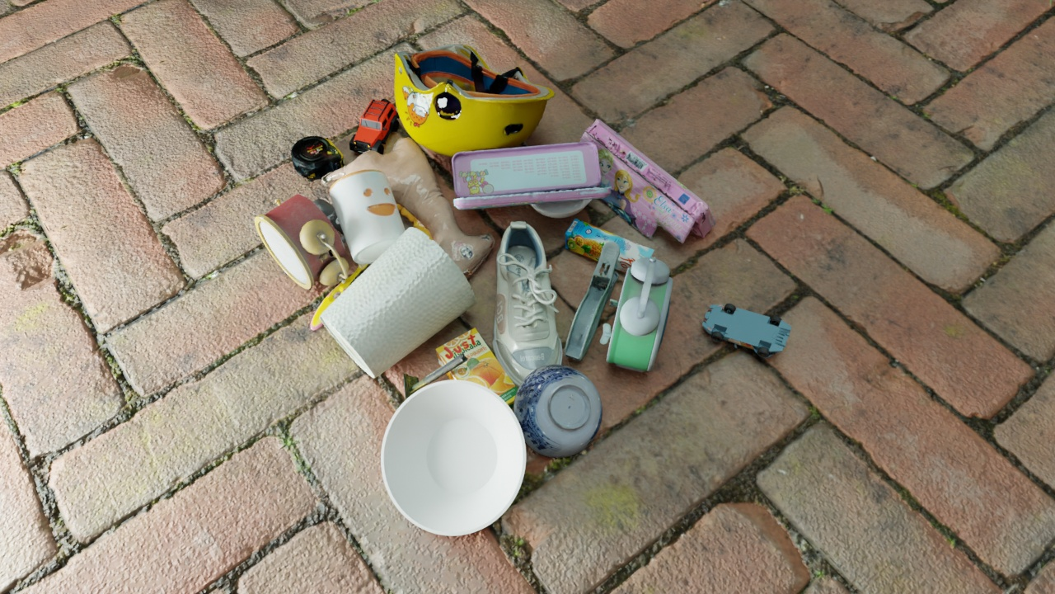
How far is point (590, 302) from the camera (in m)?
0.987
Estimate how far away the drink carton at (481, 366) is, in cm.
95.4
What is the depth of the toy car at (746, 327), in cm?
98.7
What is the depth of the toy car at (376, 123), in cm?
119.5
